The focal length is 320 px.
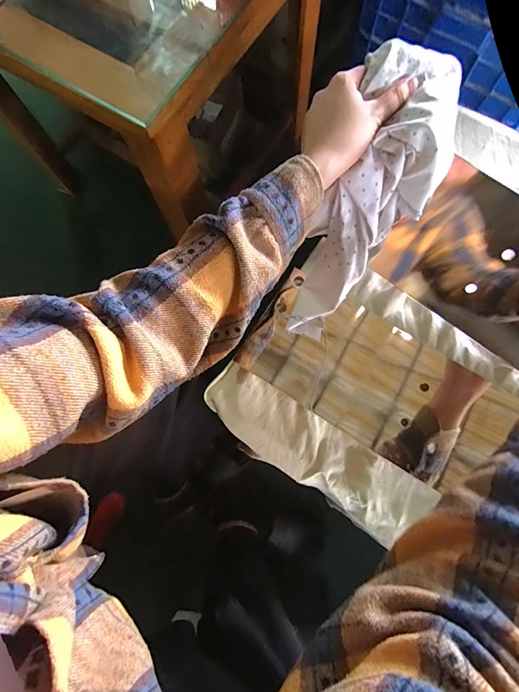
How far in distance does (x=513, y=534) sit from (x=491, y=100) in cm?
80.4

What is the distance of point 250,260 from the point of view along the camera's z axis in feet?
0.936

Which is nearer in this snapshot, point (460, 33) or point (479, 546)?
point (479, 546)

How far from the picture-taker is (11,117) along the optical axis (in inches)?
28.63

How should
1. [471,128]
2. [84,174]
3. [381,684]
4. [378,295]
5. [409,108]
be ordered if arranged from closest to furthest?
[381,684], [409,108], [378,295], [471,128], [84,174]

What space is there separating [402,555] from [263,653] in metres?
0.187

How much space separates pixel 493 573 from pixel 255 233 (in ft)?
1.023

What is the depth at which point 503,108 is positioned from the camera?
652mm

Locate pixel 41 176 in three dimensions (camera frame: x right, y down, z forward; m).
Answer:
(-0.598, -0.467, 0.890)

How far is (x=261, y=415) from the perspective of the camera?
1.347ft

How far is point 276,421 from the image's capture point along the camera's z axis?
0.410 meters

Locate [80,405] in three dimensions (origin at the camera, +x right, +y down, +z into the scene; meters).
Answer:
(-0.126, 0.042, 0.228)

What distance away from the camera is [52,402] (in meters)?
0.214

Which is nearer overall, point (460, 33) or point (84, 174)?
point (460, 33)

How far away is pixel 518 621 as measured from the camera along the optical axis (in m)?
0.202

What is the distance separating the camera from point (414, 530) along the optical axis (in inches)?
10.54

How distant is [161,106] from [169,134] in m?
0.064

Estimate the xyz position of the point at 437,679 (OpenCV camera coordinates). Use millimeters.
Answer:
(100, 188, 183)

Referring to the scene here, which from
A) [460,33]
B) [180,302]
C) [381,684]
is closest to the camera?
[381,684]

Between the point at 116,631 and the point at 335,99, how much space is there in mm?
492

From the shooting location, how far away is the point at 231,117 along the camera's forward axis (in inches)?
29.48

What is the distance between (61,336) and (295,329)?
10.40 inches

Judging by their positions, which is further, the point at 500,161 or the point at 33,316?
the point at 500,161
